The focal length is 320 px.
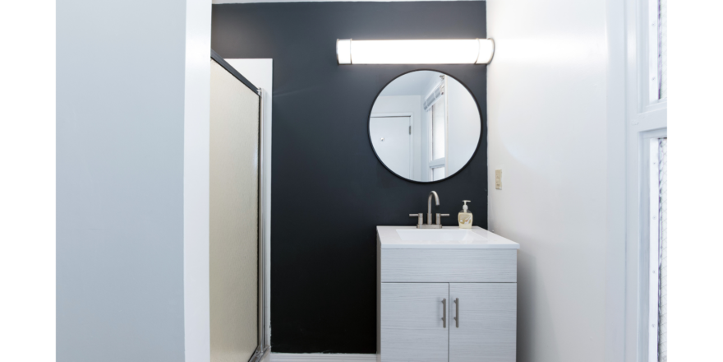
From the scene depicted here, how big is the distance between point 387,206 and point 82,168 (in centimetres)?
132

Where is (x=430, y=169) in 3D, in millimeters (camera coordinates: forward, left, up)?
(1757, -376, 60)

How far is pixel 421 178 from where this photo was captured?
5.76 ft

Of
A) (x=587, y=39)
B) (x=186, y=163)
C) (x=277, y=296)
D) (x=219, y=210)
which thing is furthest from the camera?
(x=277, y=296)

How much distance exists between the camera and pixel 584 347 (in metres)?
0.94

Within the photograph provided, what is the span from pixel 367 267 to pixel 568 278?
98 centimetres

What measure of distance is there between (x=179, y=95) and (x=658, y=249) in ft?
3.63

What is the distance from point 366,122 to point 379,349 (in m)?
1.10

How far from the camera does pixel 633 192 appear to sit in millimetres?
773

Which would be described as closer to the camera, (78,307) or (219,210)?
(78,307)

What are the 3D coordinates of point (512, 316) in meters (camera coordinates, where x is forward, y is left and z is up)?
(1.23, -0.57, -0.51)

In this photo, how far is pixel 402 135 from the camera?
69.3 inches

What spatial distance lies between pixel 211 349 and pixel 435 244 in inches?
34.2

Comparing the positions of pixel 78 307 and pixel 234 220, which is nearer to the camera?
pixel 78 307

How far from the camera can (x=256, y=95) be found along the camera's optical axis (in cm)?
166

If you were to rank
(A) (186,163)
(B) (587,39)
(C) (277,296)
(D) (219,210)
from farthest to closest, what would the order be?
1. (C) (277,296)
2. (D) (219,210)
3. (B) (587,39)
4. (A) (186,163)

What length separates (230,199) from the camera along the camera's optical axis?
4.23ft

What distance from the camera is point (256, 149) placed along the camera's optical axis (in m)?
1.66

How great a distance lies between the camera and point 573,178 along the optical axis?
1.00 m

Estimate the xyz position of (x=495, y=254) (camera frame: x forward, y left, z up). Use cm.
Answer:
(123, -51, -28)

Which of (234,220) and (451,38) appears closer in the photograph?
(234,220)

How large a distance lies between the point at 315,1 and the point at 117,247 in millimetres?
1610

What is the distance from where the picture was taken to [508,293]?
1227 mm
